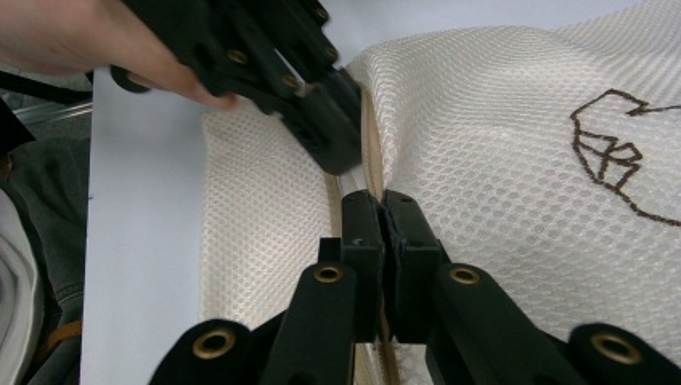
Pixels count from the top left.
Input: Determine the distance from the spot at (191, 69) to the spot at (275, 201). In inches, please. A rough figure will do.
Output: They're about 3 inches apart.
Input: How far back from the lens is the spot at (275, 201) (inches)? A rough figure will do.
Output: The camera is 8 inches from the spot at (275, 201).
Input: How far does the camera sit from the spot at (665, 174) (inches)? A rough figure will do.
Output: Around 6 inches.
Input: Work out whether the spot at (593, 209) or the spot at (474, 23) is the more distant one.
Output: The spot at (474, 23) sits farther back.
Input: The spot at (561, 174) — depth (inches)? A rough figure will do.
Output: 6 inches.
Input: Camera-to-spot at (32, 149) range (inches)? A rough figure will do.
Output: Depth: 14 inches.
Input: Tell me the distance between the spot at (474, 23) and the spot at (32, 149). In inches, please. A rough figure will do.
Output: Around 17 inches.
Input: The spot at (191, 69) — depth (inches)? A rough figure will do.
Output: I'd say 5 inches.
